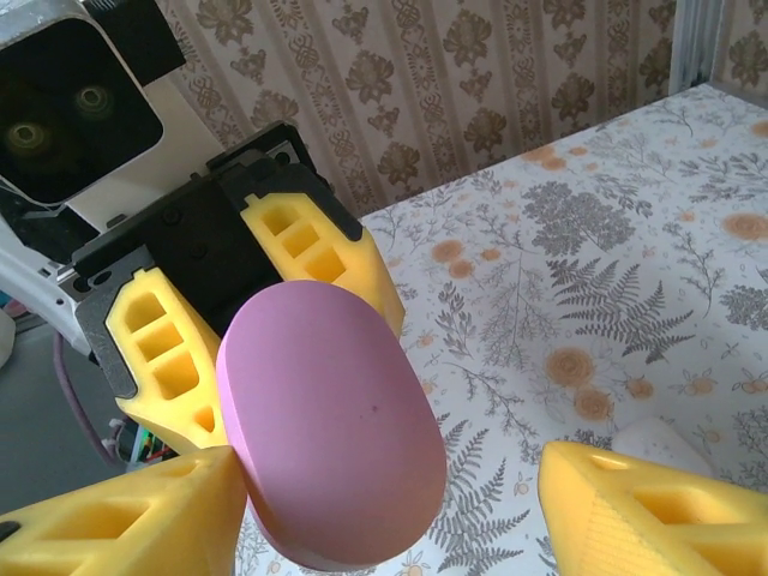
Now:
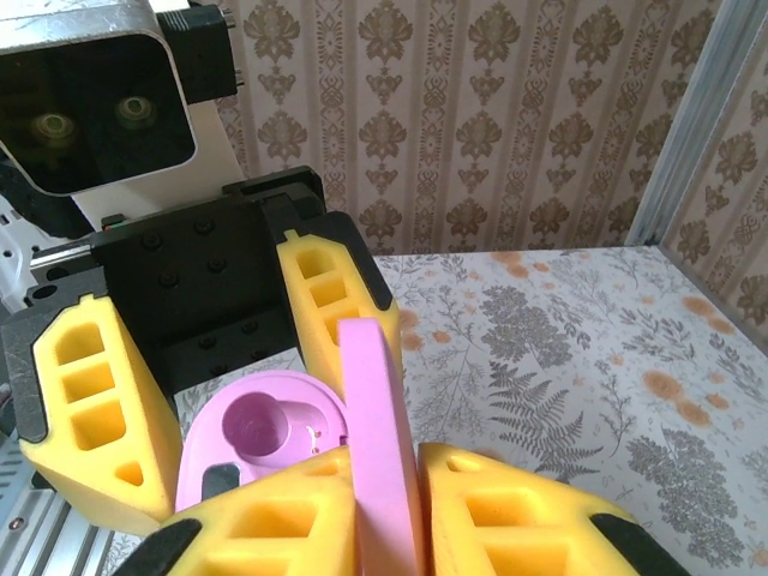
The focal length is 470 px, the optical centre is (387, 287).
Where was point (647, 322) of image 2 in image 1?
[713, 166]
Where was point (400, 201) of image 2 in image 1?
[411, 137]
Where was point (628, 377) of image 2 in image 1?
[704, 230]
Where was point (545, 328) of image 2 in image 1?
[598, 210]
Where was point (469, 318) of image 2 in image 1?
[515, 227]
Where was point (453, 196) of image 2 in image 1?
[463, 112]
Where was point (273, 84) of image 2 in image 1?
[246, 67]
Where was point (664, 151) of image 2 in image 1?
out of view
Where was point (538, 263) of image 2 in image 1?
[573, 148]
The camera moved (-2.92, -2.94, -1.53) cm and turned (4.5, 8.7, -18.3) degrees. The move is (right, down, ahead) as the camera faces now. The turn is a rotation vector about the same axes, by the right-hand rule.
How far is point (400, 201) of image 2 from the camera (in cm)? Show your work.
In image 1: (411, 137)
Lens distortion: small
Without the rotation = (411, 137) rotated by (-4.5, -8.7, 18.3) degrees = (380, 180)
Shift in y = 180 - 201 = -21 px
Pixels from centre = 180 - 287 = -107 px
Depth = (focal length × move down - pixels from centre × move ahead) / shift = (470 × (-2.94) - (-107) × (-1.53)) / (-21) = (-1381.8 - 163.71) / (-21) = -1545.51 / (-21) = 73.6 cm
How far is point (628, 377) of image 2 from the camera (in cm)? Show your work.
In image 1: (704, 230)
Lens distortion: small
Without the rotation = (704, 230) rotated by (-4.5, -8.7, 18.3) degrees = (607, 353)
Shift in y = 353 - 377 = -24 px
Pixels from centre = 353 - 287 = 66 px
Depth = (focal length × move down - pixels from centre × move ahead) / shift = (470 × (-2.94) - 66 × (-1.53)) / (-24) = (-1381.8 - (-100.98)) / (-24) = -1280.82 / (-24) = 53.4 cm
